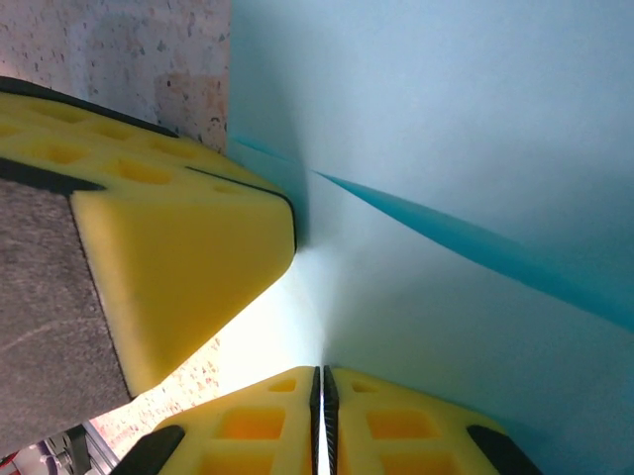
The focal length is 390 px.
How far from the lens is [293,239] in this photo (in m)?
0.080

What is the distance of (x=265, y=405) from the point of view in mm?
70

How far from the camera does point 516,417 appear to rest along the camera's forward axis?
0.065 meters

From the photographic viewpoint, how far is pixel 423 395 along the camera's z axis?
74 mm

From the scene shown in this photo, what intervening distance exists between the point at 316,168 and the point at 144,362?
0.046m

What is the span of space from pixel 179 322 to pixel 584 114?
0.213ft

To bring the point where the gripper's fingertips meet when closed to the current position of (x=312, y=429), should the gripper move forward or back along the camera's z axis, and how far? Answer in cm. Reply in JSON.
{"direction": "back", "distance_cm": 2.6}

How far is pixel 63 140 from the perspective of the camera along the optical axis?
0.211 ft

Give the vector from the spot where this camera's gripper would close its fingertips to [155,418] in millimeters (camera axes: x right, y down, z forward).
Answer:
(-76, 47, 84)

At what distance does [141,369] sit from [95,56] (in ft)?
0.332

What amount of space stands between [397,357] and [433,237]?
0.088 ft

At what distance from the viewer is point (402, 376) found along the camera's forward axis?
0.078 metres

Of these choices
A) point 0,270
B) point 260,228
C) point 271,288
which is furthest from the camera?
point 271,288

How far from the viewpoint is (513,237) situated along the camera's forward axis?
5.7cm

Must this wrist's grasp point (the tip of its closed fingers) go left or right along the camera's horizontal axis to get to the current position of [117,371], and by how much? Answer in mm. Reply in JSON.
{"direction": "left", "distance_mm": 33}

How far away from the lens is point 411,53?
0.194 feet

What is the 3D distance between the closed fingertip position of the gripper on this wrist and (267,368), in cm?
2.1

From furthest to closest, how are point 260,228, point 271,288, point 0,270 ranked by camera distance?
1. point 271,288
2. point 260,228
3. point 0,270

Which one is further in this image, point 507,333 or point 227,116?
point 227,116

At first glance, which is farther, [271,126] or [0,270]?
[271,126]

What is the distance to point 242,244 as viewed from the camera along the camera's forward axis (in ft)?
0.226

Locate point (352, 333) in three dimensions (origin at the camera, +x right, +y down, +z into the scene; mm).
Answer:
(7, 20, 83)

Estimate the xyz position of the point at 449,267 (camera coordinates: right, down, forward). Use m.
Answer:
(0.022, 0.004, 0.064)

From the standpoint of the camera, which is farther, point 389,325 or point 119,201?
point 389,325

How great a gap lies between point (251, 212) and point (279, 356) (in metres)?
0.049

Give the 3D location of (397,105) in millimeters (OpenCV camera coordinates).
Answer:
(13, -22, 63)

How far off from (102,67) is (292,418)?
0.372 ft
